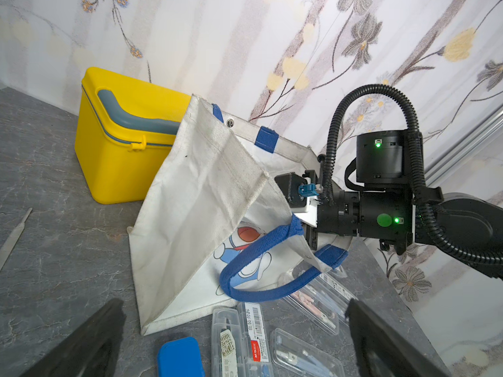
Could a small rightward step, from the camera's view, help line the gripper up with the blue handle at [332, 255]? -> Yes.
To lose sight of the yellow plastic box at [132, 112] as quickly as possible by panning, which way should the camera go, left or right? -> Right.
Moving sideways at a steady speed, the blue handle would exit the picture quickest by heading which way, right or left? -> Right.
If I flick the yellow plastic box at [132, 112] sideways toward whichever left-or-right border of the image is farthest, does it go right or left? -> Right.
